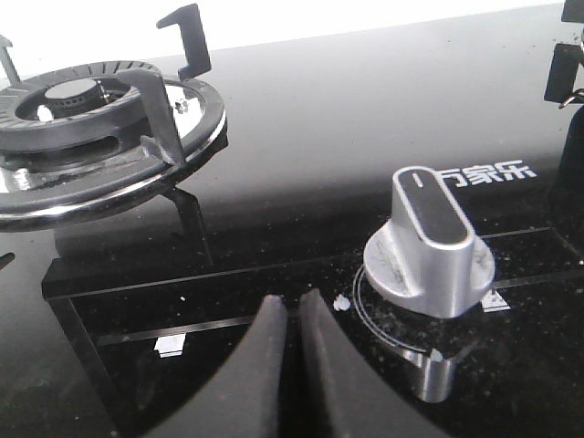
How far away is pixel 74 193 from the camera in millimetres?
250

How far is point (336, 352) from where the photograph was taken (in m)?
0.076

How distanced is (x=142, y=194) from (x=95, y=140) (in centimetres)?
5.2

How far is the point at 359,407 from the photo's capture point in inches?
2.38

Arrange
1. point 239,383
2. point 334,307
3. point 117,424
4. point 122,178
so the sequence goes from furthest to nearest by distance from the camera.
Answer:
point 122,178 > point 334,307 > point 117,424 > point 239,383

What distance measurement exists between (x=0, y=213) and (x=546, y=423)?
0.886 ft

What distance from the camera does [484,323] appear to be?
0.154 m

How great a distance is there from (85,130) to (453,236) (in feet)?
0.754

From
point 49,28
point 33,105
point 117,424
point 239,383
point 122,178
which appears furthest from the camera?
point 49,28

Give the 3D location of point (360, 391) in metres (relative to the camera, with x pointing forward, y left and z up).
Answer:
(0.065, -0.010, -0.028)

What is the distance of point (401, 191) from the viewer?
152 millimetres

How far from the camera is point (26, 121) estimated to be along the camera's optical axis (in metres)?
0.285

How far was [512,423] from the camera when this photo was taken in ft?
0.408

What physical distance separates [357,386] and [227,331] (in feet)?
0.347

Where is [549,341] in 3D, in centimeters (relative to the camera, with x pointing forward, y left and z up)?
(14.8, -8.4, -4.7)

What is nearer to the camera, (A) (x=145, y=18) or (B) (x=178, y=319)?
(B) (x=178, y=319)

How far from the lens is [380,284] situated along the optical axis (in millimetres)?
152

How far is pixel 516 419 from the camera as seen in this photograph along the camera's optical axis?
125 millimetres

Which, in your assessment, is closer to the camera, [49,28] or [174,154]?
[174,154]

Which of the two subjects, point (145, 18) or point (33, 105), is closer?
point (33, 105)

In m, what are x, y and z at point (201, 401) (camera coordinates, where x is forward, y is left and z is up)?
(0.064, 0.013, -0.029)

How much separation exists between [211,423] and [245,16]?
569mm
